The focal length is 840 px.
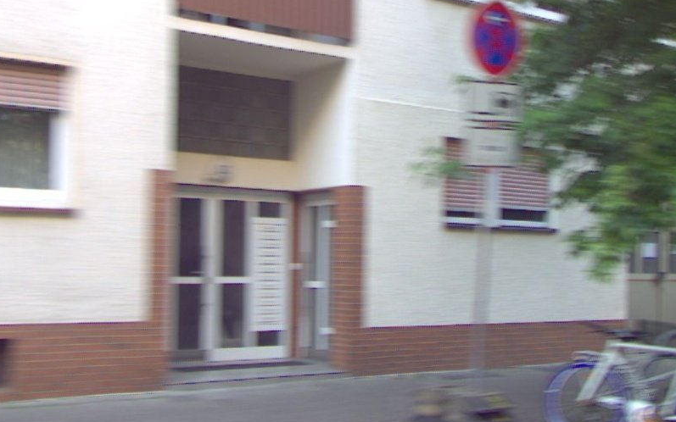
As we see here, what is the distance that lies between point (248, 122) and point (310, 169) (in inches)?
38.7

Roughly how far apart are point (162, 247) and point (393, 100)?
341 cm

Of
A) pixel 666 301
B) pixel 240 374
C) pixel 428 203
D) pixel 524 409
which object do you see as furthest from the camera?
pixel 666 301

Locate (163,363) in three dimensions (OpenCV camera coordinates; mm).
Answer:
(-1794, 1499, 8389)

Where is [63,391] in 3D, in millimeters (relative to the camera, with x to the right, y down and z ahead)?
(-2618, 1649, 7700)

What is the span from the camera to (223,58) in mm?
10024

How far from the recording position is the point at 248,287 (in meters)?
10.4

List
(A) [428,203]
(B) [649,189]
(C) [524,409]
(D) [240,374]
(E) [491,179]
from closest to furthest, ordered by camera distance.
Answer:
(B) [649,189] < (C) [524,409] < (D) [240,374] < (A) [428,203] < (E) [491,179]

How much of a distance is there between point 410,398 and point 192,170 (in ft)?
13.6

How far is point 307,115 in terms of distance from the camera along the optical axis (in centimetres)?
1040

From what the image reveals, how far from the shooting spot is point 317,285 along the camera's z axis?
10.6 meters

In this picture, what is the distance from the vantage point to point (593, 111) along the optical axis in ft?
22.3

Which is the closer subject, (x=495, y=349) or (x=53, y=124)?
(x=53, y=124)

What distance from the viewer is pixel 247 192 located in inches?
411

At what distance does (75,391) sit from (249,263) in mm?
3183

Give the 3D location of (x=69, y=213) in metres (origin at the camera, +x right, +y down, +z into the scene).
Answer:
(-2.58, 0.02, 7.82)

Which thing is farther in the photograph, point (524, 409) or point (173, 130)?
point (173, 130)

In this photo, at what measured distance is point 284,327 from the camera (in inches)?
421

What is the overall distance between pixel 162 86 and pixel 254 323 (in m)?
3.42

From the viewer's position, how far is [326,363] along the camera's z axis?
32.2 feet

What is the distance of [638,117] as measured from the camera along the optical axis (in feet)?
21.3

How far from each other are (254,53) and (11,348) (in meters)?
4.38

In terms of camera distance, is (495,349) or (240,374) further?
(495,349)
